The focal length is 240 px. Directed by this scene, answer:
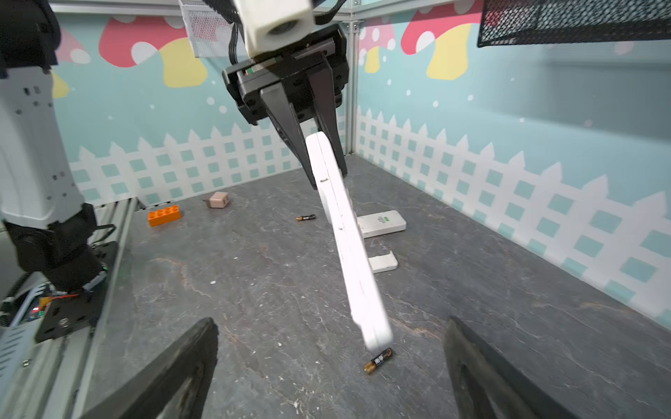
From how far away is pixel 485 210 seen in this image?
0.560 meters

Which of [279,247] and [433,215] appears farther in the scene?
[433,215]

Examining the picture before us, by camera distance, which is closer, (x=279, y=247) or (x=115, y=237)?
(x=279, y=247)

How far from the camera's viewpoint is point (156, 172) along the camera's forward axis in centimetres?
67.1

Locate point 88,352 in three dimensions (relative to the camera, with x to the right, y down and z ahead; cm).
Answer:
(-34.1, 20.1, 33.2)

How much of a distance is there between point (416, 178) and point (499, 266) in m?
0.343

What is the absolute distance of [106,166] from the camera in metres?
0.609

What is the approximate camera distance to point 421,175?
700 mm

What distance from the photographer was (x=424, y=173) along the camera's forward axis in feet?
2.262

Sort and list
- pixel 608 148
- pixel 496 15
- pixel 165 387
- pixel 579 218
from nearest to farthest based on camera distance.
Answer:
pixel 165 387
pixel 496 15
pixel 608 148
pixel 579 218

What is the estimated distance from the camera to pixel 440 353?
1.029 ft

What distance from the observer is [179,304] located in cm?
38.2

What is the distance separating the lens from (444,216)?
1.834ft

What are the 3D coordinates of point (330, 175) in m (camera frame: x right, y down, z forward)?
(0.000, -0.016, 0.160)

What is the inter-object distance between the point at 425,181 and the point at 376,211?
0.693ft

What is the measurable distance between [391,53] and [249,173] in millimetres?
568

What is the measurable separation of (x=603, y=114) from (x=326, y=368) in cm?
54.2

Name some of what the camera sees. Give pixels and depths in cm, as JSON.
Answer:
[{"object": "loose cover", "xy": [383, 262], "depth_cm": 43.9}]
